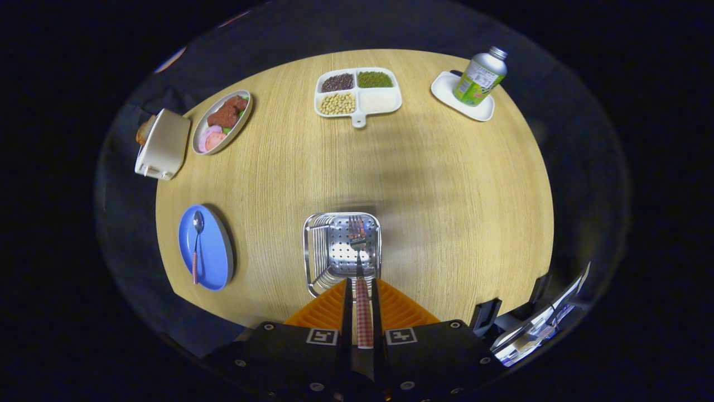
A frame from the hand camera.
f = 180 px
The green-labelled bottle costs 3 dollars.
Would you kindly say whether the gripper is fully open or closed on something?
Closed on a utensil handle
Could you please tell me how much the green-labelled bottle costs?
The green-labelled bottle costs 3 dollars.
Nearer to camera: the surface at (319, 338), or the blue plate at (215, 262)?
The surface at (319, 338).
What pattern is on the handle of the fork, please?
A red and white check
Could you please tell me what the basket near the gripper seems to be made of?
Shiny metal
